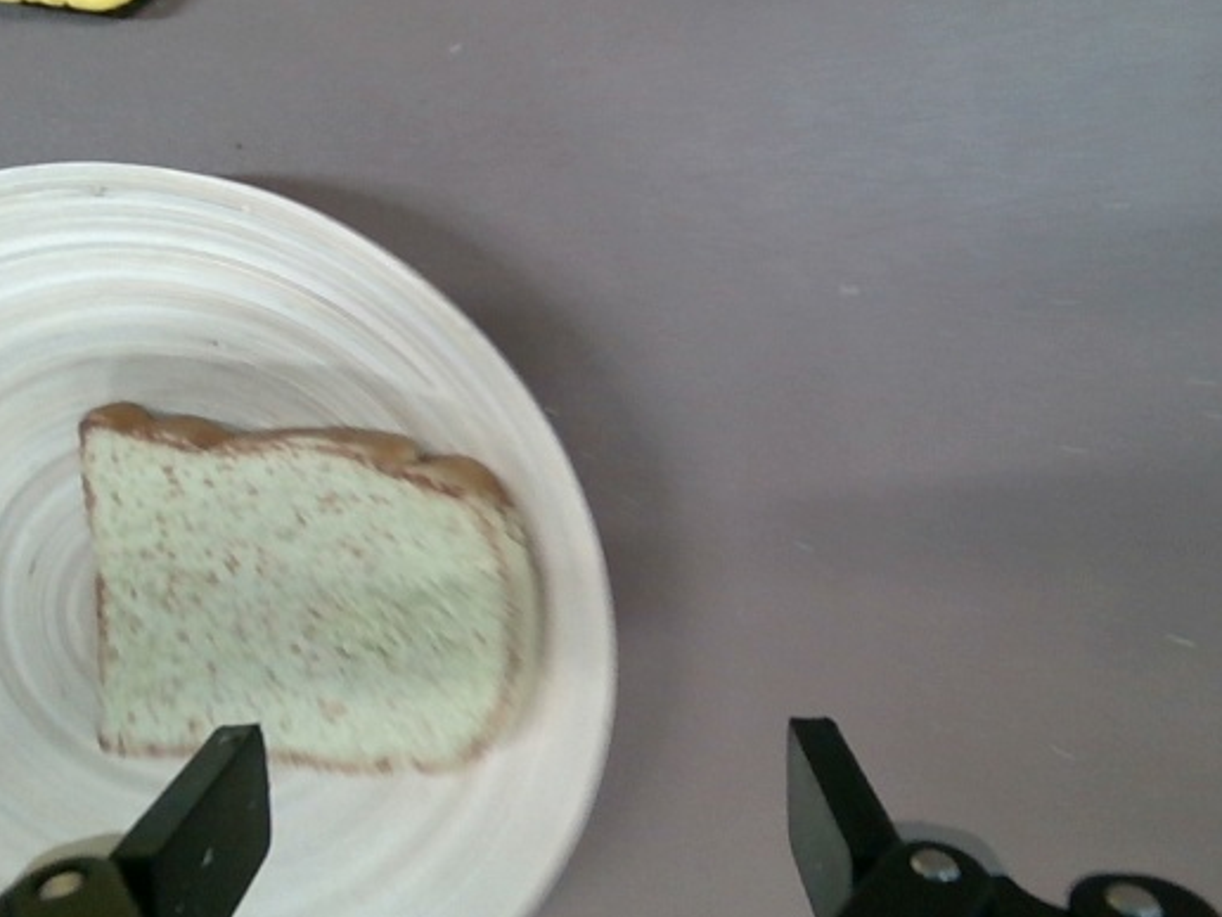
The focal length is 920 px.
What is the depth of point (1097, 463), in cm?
30.9
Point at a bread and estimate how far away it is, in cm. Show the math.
Location: (297, 595)
Opposite edges: (98, 577), (535, 609)
Span in the image = sqrt((535 - 98)**2 + (609 - 577)**2) = 438 px
Real span ~ 14.0 cm
Distance = focal length * real span / span in the image = 920 * 14.0 / 438 = 29.4 cm
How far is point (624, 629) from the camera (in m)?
0.325
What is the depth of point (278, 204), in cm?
25.7
